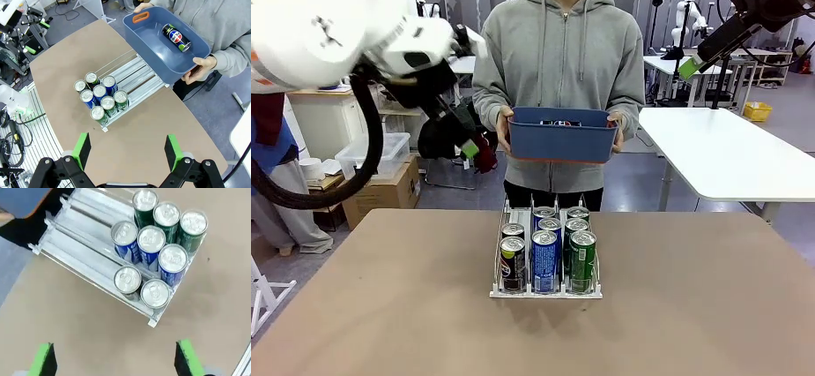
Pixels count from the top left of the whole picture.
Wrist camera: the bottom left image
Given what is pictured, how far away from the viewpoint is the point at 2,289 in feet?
5.140

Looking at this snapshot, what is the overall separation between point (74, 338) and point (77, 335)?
10mm

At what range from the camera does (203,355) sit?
48.2cm

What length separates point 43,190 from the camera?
0.342 meters

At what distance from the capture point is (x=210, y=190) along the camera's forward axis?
55.4 centimetres

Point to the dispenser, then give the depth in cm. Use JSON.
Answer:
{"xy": [84, 228], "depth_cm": 57.6}

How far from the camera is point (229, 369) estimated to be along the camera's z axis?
0.465 metres

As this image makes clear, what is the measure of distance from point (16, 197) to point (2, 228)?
436 mm

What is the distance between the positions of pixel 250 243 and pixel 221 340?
10.05 inches

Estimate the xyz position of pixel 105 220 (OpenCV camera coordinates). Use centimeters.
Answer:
(-5.2, -15.8, 57.1)

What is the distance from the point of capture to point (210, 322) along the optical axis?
1.621ft

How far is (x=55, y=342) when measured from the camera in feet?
1.750

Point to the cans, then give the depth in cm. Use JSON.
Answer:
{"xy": [151, 241], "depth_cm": 40.1}

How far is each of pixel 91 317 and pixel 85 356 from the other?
96 millimetres

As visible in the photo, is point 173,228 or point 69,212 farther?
point 69,212

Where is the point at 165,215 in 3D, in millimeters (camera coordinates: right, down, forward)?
(76, -124, 406)

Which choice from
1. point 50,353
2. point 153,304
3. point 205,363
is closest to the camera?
point 50,353

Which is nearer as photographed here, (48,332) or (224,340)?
(224,340)

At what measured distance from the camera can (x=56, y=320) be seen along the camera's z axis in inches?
21.40
